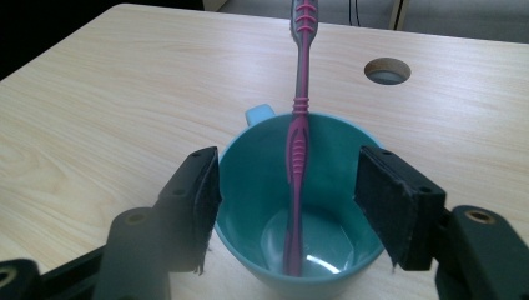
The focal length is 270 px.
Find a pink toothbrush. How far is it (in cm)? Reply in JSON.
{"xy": [297, 136], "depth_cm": 14.8}
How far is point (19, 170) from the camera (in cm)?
30.4
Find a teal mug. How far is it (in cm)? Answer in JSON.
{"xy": [256, 195], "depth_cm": 17.9}
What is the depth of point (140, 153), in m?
0.29
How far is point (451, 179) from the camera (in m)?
0.22
